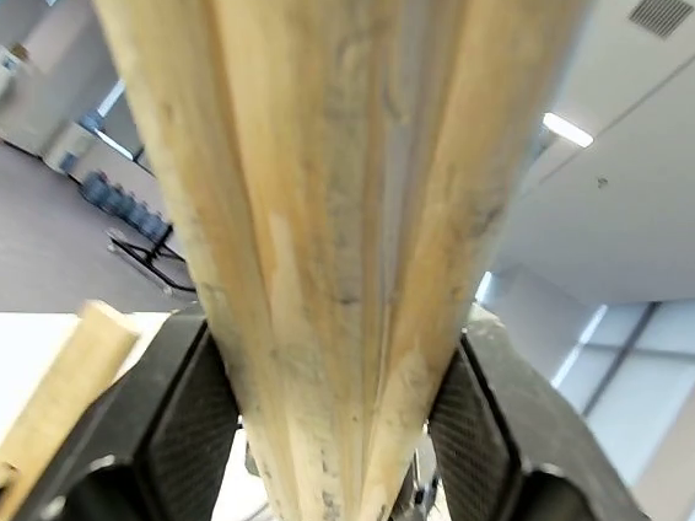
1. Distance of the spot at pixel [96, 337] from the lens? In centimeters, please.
The depth is 22.2 centimeters.
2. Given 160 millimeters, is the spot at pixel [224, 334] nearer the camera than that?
yes
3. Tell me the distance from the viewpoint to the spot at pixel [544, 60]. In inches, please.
Somewhere near 1.6 inches.
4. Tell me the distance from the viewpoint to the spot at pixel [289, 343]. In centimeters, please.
Somewhere near 6.3 centimeters.
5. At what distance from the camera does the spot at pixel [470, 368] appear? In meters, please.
About 0.063 meters from the camera.
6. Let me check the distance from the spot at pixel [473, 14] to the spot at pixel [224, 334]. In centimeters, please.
Around 5.7 centimeters.
